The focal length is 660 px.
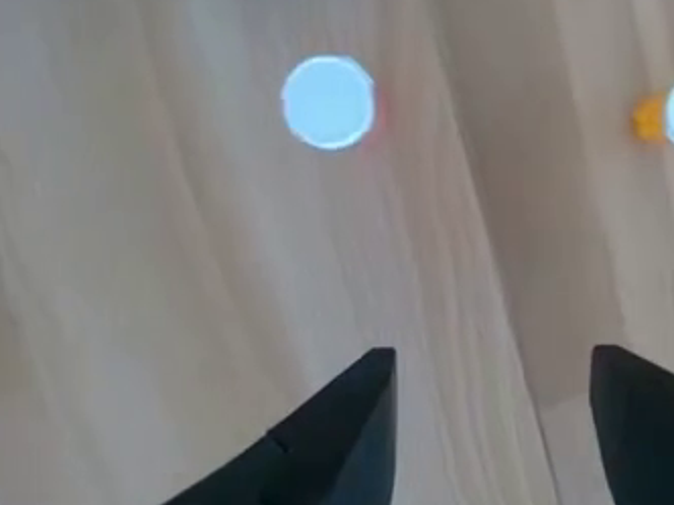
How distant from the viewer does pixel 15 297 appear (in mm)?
342

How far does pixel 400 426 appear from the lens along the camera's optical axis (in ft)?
0.886

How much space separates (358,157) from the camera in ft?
0.846

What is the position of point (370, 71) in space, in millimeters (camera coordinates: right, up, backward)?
(14, 69, -252)

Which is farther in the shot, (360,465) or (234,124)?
(234,124)

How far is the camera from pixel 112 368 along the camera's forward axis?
0.290 meters

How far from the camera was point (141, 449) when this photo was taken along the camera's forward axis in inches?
11.55

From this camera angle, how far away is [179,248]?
27.7cm

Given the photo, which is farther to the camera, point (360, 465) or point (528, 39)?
point (528, 39)

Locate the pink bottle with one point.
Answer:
(325, 104)

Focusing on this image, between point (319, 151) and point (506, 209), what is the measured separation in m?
0.092

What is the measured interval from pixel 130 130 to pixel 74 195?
3.6cm

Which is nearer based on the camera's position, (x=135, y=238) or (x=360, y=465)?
(x=360, y=465)

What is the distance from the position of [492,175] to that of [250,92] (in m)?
0.111

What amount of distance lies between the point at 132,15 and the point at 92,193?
0.237 ft

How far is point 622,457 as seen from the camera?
0.285ft

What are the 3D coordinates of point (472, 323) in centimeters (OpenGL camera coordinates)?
(5.4, -2.8, -25.8)

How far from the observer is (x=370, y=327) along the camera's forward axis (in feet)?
0.875
